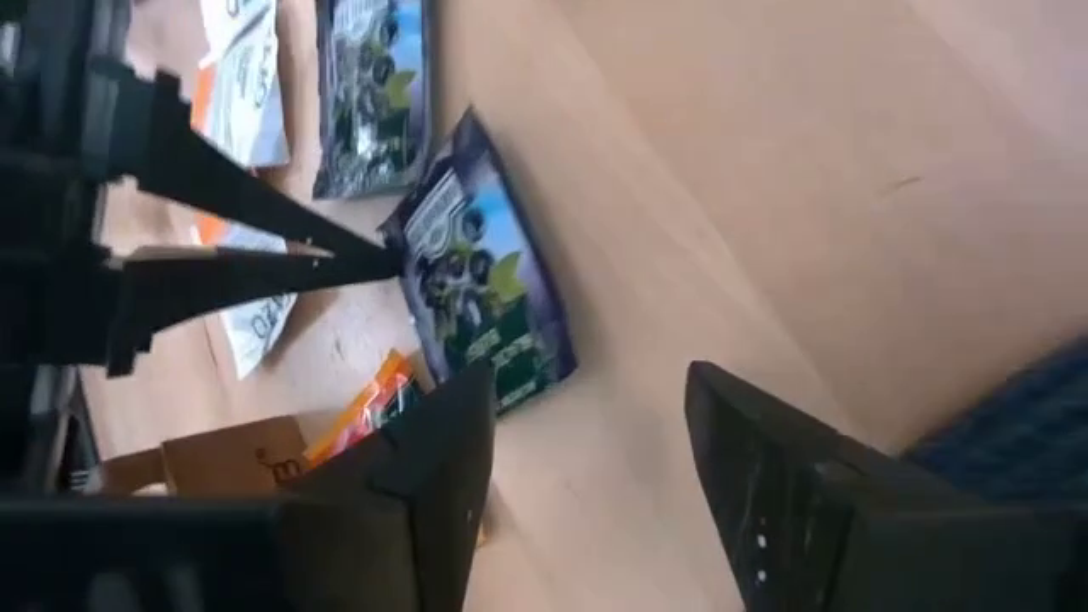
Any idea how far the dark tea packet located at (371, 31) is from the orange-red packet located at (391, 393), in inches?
4.7
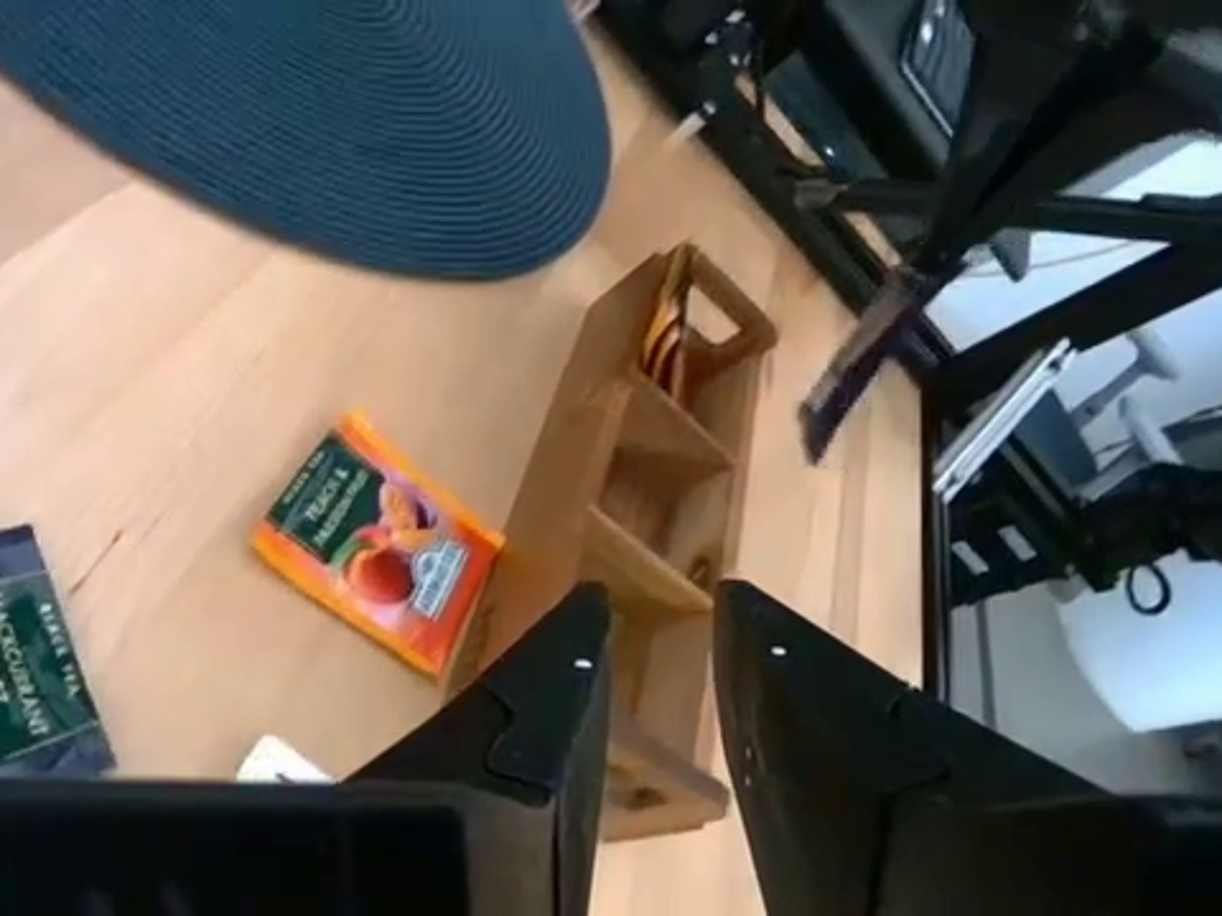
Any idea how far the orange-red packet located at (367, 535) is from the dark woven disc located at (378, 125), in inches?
7.6
